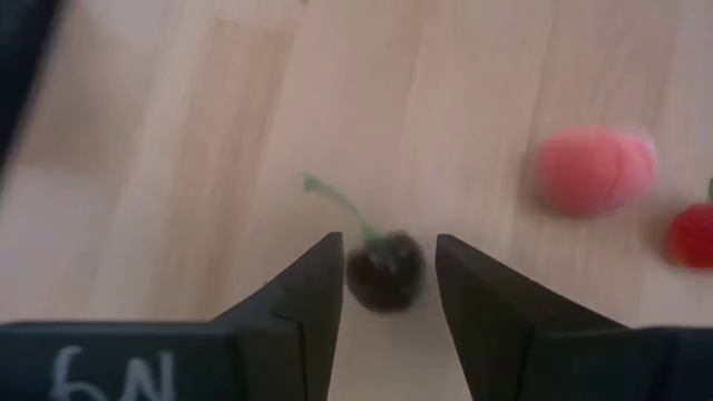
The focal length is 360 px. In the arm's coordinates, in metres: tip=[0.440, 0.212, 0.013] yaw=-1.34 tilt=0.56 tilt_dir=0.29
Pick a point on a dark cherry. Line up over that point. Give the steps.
Dark cherry: at (384, 265)
Spot straight below the gripper: (391, 260)
Gap right in the image ≈ -0.002 m
Gap up in the image ≈ -0.001 m
Image right, in the arm's axes = (cos(yaw), sin(yaw)) = (cos(-1.34), sin(-1.34)) = (0.229, -0.973)
Image up, in the arm's axes = (-sin(yaw), cos(yaw)) = (0.973, 0.229)
Move = gap right × image right + gap up × image up = -0.002 × (0.229, -0.973) + (-0.001) × (0.973, 0.229) = (-0.001, 0.002) m
New position = tip + move = (0.440, 0.212) + (-0.001, 0.002) = (0.439, 0.214) m
Distance to move = √((-0.001)² + 0.002²) = 0.002 m
Lined up to begin with (within 0.02 m)? 0.002 < 0.02, so yes
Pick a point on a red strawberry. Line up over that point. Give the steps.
Red strawberry: at (689, 241)
Spot straight below the gripper: (391, 260)
Gap right in the image ≈ 0.098 m
Gap up in the image ≈ 0.007 m
Image right, in the arm's axes = (cos(yaw), sin(yaw)) = (cos(-1.34), sin(-1.34)) = (0.229, -0.973)
Image up, in the arm's axes = (-sin(yaw), cos(yaw)) = (0.973, 0.229)
Move = gap right × image right + gap up × image up = 0.098 × (0.229, -0.973) + 0.007 × (0.973, 0.229) = (0.029, -0.094) m
New position = tip + move = (0.440, 0.212) + (0.029, -0.094) = (0.469, 0.118) m
Distance to move = √(0.029² + (-0.094)²) = 0.098 m
Lined up to begin with (within 0.02 m)? 0.098 ≥ 0.02, so no
